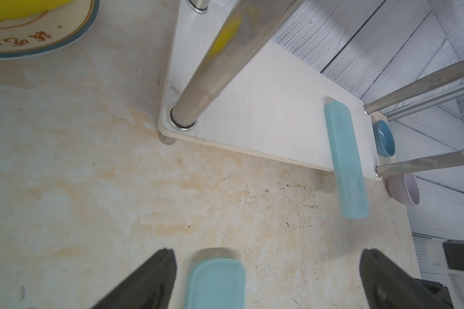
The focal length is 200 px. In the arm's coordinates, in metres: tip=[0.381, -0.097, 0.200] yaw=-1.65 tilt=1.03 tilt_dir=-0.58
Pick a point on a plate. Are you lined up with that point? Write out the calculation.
Plate: pixel (39, 34)
Going straight down, the gripper lands at: (162, 239)
Gap right in the picture ≈ -0.149 m
Gap up in the picture ≈ 0.180 m
Picture right, in the arm's axes = (cos(yaw), sin(yaw)) = (cos(-1.65), sin(-1.65)) = (-0.079, -0.997)
Picture up, in the arm's axes = (-sin(yaw), cos(yaw)) = (0.997, -0.079)
Move = gap right · picture right + gap up · picture up = -0.149 · (-0.079, -0.997) + 0.180 · (0.997, -0.079) = (0.191, 0.134) m
Goal = tip + move = (0.381, -0.097) + (0.191, 0.134) = (0.572, 0.037) m
Distance to move = √(0.191² + 0.134²) = 0.233 m
Lined up (within 0.02 m)? 0.233 ≥ 0.02, so no
